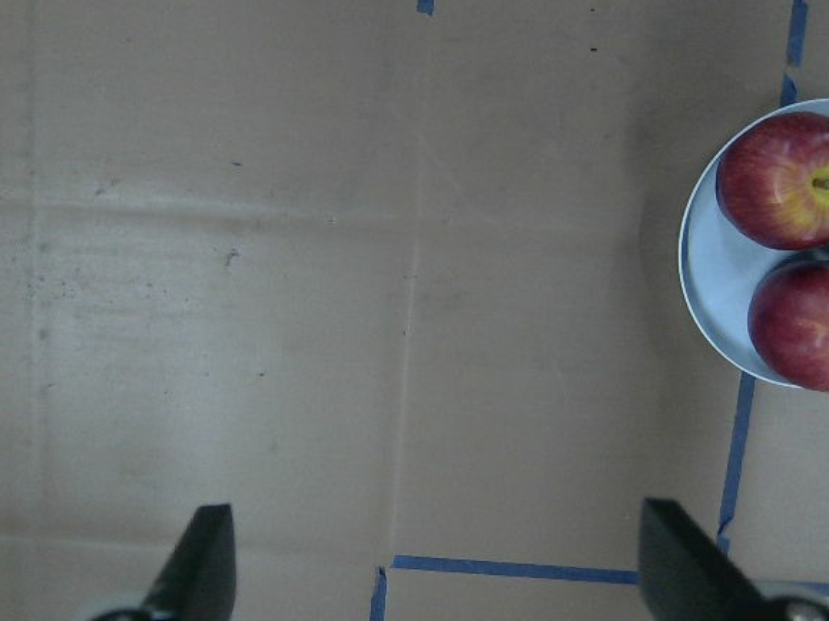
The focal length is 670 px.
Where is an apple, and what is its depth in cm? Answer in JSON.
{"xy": [776, 181], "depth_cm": 36.3}
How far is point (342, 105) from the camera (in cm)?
42.5
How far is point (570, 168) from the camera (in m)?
0.428
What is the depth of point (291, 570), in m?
0.468
